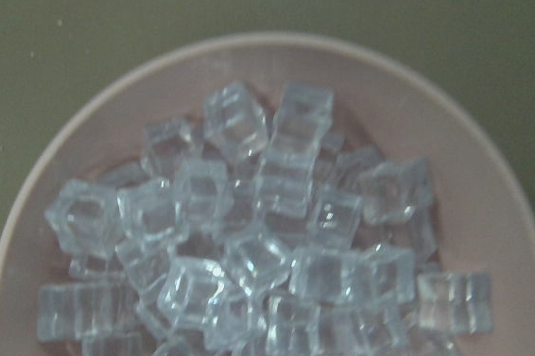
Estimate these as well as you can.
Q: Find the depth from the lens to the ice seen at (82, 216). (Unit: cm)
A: 18.7
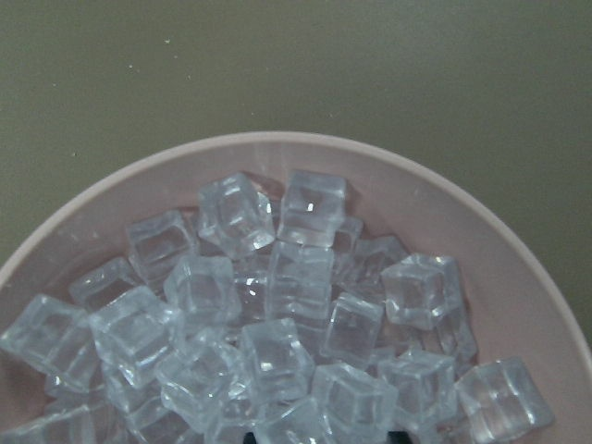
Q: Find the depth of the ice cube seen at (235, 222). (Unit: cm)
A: 16.2
